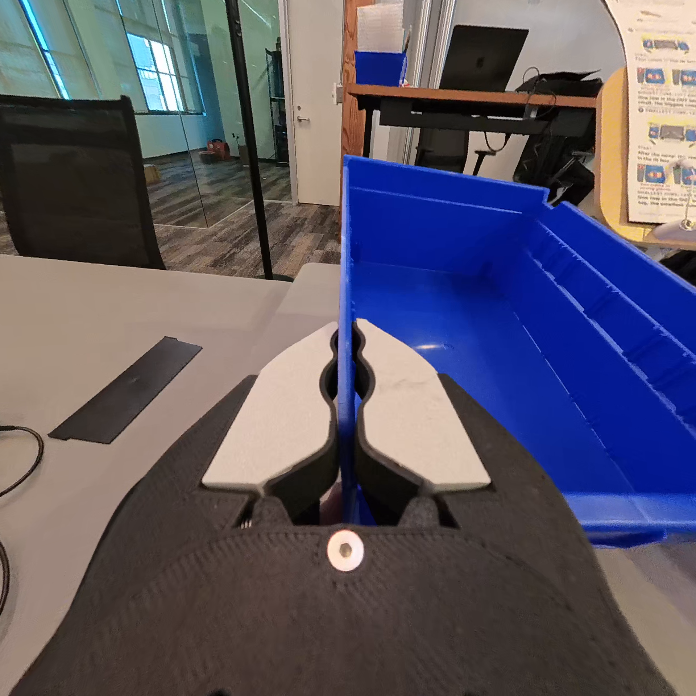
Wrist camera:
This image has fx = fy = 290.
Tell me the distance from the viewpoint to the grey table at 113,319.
Estimated at 515 millimeters.
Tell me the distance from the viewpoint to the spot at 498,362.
Estimated at 253 millimeters.
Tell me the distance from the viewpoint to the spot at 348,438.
Estimated at 95 millimeters.
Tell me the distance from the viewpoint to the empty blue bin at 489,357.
Estimated at 256 millimeters.
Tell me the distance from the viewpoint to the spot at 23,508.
Estimated at 275 millimeters.
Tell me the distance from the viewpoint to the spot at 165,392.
Estimated at 394 millimeters.
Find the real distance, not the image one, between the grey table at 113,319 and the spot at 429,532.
That's roughly 636 millimeters.
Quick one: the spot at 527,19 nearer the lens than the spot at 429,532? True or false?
False
